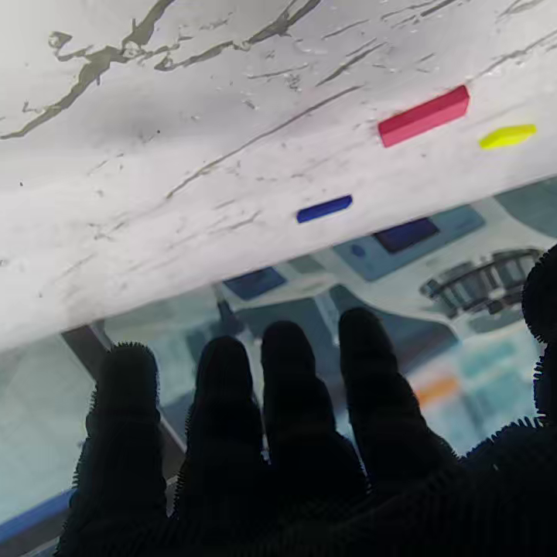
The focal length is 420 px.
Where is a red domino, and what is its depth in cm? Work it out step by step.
Position in the image: (442, 109)
Edges: (381, 137), (469, 97)
Apparent span = sqrt((469 - 381)^2 + (137 - 97)^2) = 97 px
Actual span: about 4.2 cm
Distance from the camera = focal length * actual span / apparent span = 420 * 4.2 / 97 = 18.2 cm
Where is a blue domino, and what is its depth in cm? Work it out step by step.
Position in the image: (336, 207)
Edges: (296, 217), (352, 200)
Apparent span = sqrt((352 - 296)^2 + (217 - 200)^2) = 59 px
Actual span: about 4.3 cm
Distance from the camera = focal length * actual span / apparent span = 420 * 4.3 / 59 = 30.6 cm
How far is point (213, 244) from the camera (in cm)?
29.7
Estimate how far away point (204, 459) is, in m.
0.10
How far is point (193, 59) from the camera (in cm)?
10.2
